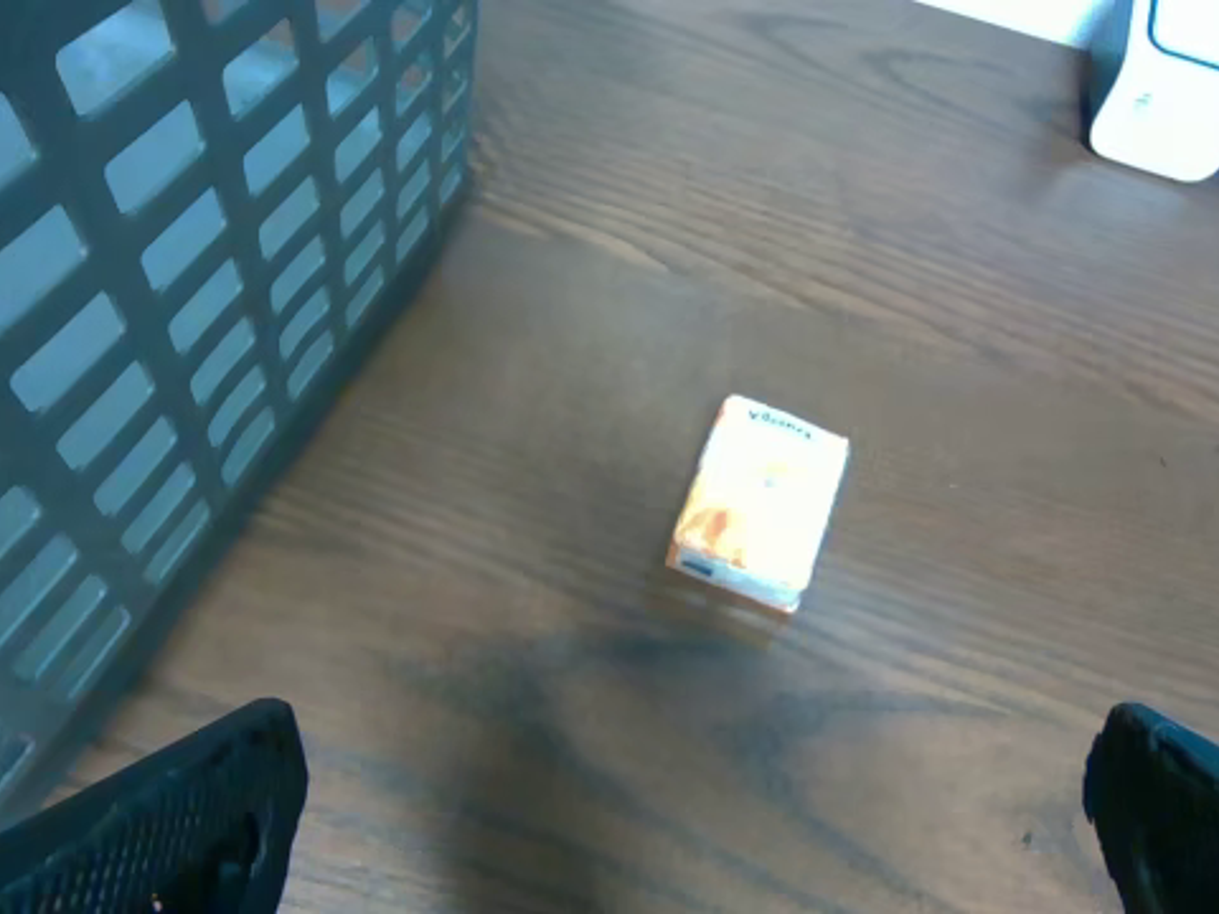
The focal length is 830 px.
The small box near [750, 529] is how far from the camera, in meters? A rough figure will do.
The camera is 0.30 meters from the small box near [750, 529].

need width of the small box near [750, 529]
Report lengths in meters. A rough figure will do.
I'd estimate 0.05 meters.

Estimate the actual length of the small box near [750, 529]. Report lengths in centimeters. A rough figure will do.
Estimated 7 centimeters.

